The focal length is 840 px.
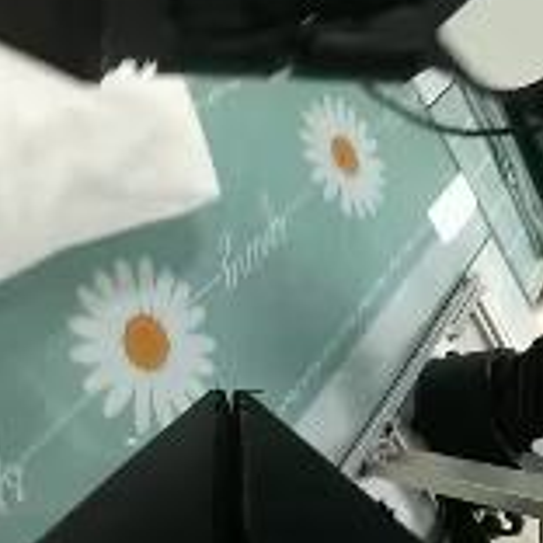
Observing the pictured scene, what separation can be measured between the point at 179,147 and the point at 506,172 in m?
0.50

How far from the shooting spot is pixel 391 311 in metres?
0.76

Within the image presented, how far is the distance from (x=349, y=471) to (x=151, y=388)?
18.9cm

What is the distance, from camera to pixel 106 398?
0.51 metres

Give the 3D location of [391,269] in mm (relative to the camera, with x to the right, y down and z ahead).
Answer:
(111, -1, 777)

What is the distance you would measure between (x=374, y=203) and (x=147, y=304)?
30.0 cm

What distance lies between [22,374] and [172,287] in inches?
5.33

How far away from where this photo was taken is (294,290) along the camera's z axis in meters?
0.67

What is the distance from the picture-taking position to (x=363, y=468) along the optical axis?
65.9 centimetres

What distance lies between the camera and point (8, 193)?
50.3cm

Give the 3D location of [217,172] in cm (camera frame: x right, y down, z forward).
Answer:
(-4.1, -7.6, 64.4)

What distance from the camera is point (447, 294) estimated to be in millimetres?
837

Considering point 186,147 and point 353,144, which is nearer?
point 186,147

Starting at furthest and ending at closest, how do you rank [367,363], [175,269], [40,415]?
[367,363]
[175,269]
[40,415]

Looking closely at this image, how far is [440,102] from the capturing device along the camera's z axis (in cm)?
91.2

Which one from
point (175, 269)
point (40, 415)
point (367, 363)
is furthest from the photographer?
point (367, 363)

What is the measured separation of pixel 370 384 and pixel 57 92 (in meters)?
0.35

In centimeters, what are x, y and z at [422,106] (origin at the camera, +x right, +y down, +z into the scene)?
(15.8, -17.3, 88.7)

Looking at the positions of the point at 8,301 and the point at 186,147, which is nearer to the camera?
the point at 8,301

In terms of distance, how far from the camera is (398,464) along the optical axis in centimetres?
63.8

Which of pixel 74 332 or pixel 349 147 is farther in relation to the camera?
pixel 349 147

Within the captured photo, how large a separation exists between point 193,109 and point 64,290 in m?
0.20

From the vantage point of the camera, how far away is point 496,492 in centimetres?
55.9
